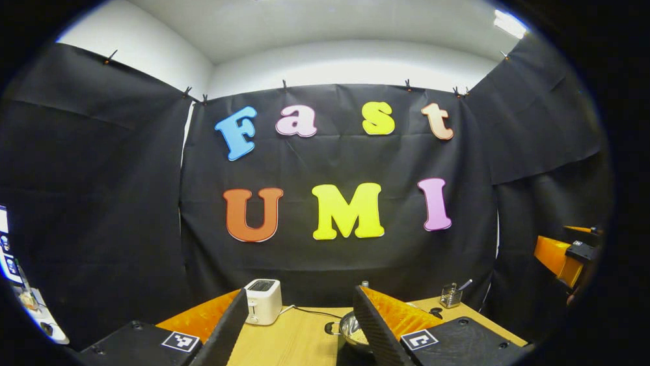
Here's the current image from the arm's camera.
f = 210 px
From the viewpoint, pixel (291,118) is farther than the white toaster @ (262,301) by approximately 583 mm.
The distance between the camera and the small metal holder @ (451,295) comes out to 602 mm.
The z-distance from the camera to pixel (275,316) is 614 mm.
The scene depth at pixel (303,257) is 926 mm.
Seen from the camera, pixel (452,173) lies at a depth of 1031 mm.
The distance from the camera to pixel (293,48) is 2017 mm.
The segment joining the small metal holder @ (451,295) and pixel (275,316) has a length of 706 mm.
